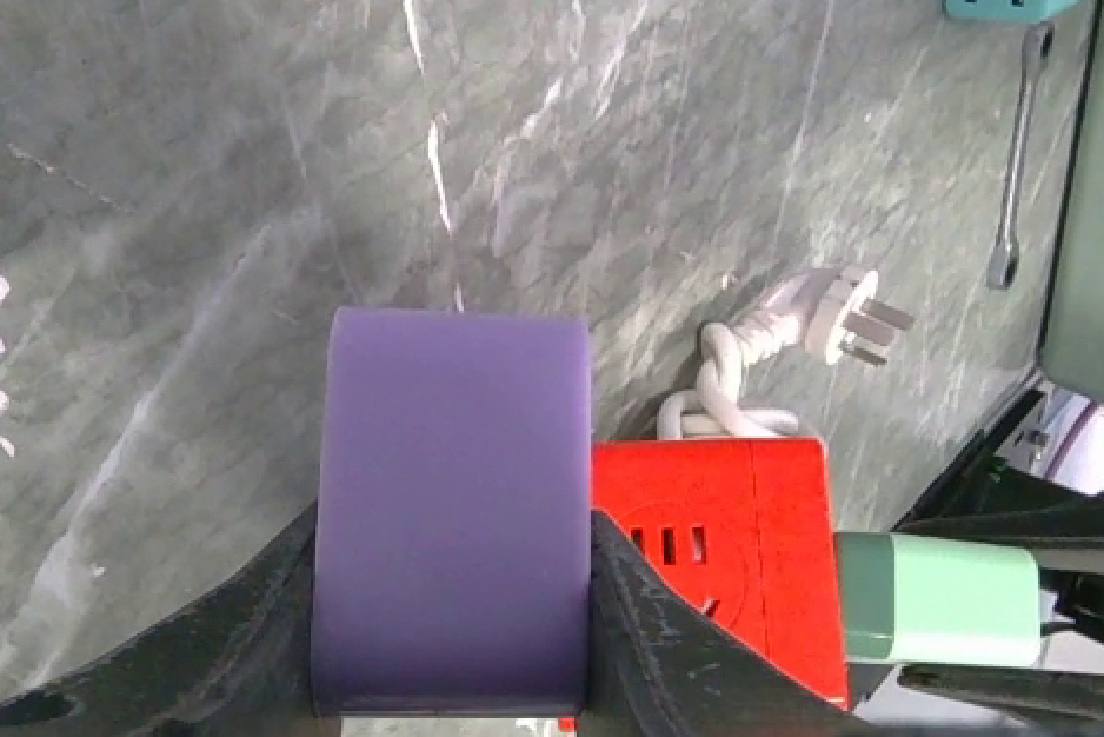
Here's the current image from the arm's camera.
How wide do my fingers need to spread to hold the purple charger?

About 3.1 cm.

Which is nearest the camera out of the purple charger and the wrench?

The purple charger.

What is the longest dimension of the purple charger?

About 4.7 cm.

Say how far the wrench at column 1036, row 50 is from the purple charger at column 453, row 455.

About 47.1 cm.

